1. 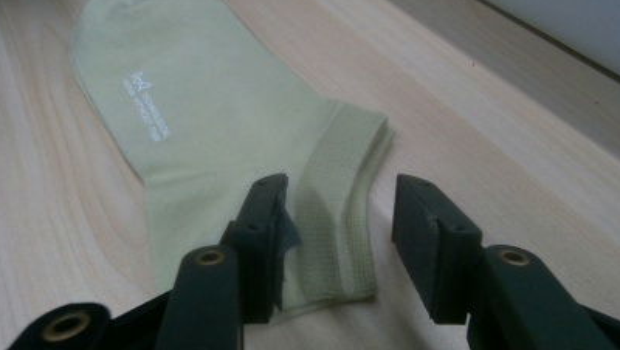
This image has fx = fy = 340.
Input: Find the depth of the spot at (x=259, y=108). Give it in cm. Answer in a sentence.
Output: The depth of the spot at (x=259, y=108) is 14.7cm.
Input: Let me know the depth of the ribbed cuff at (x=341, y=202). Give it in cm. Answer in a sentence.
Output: The distance from the camera to the ribbed cuff at (x=341, y=202) is 10.4cm.
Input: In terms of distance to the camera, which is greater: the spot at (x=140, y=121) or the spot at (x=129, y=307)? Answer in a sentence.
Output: Looking at the spot at (x=140, y=121) and the spot at (x=129, y=307), the one further back is the spot at (x=140, y=121).
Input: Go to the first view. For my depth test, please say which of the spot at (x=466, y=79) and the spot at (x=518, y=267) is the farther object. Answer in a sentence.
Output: Of the spot at (x=466, y=79) and the spot at (x=518, y=267), the camera is farther from the spot at (x=466, y=79).
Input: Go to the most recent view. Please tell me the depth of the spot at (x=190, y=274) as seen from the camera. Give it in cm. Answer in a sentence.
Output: Seen from the camera, the spot at (x=190, y=274) lies at a depth of 6.1cm.
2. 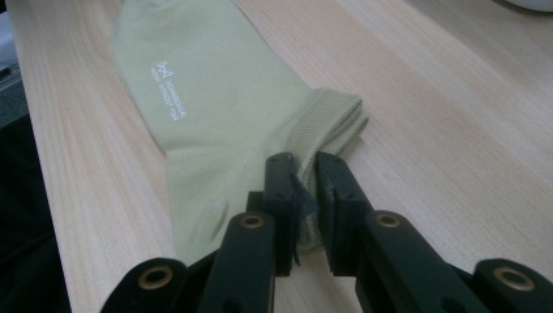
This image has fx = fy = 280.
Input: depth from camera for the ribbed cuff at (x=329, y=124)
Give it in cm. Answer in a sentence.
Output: The camera sees the ribbed cuff at (x=329, y=124) at a depth of 9.9cm.
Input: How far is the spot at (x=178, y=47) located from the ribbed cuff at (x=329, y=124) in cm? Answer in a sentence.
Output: The actual distance between the spot at (x=178, y=47) and the ribbed cuff at (x=329, y=124) is close to 12.1cm.
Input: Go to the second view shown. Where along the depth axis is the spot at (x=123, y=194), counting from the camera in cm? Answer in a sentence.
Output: The estimated depth of the spot at (x=123, y=194) from the camera is 13.8cm.
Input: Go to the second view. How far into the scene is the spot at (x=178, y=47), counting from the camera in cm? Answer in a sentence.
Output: Looking through the camera, the spot at (x=178, y=47) is about 17.3cm away.
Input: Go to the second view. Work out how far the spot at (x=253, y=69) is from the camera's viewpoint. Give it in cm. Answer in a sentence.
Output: The spot at (x=253, y=69) lies at roughly 15.7cm from the camera.
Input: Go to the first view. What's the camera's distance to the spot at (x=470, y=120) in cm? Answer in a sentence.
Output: The spot at (x=470, y=120) is at a depth of 13.6cm.
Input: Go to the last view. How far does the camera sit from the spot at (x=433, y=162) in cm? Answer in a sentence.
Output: The range from the camera to the spot at (x=433, y=162) is 12.2cm.
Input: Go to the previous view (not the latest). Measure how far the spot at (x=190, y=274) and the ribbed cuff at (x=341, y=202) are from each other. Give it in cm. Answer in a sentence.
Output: The direct distance between the spot at (x=190, y=274) and the ribbed cuff at (x=341, y=202) works out to 5.4cm.
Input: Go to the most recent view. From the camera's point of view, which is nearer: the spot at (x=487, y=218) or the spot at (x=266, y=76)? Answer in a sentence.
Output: Of the spot at (x=487, y=218) and the spot at (x=266, y=76), the one in front from the camera's view is the spot at (x=487, y=218).
